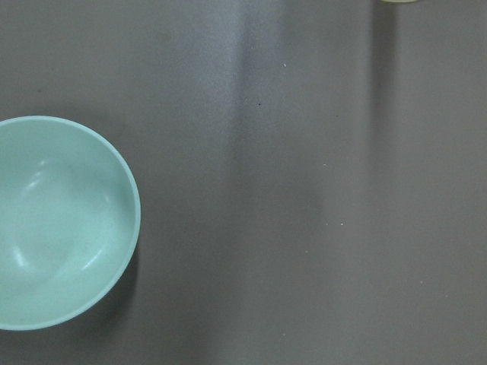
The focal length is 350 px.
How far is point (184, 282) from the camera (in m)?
0.279
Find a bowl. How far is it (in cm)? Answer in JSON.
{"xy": [70, 201], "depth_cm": 27.6}
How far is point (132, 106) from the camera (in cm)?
29.8
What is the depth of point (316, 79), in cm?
31.7
